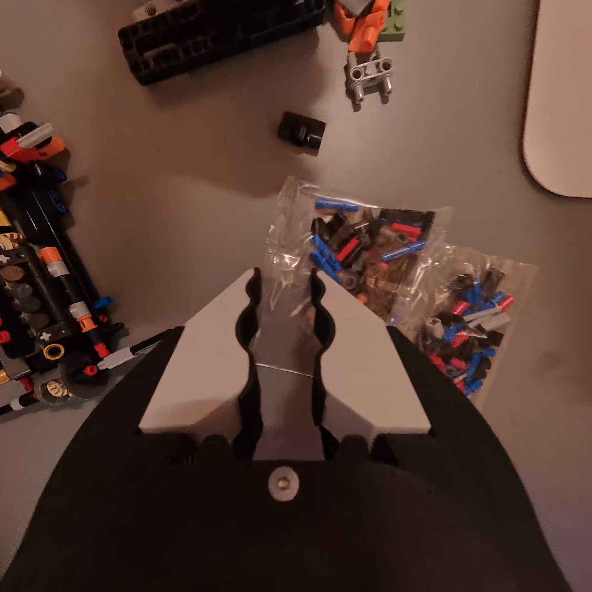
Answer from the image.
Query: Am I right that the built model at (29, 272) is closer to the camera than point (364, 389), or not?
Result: No
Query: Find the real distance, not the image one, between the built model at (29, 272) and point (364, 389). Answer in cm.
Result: About 16.1 cm
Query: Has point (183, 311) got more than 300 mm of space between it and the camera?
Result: No
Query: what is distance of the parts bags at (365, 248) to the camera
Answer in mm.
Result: About 155 mm
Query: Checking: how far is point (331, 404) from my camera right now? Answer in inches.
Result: About 2.7 in
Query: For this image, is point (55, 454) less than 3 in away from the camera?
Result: No
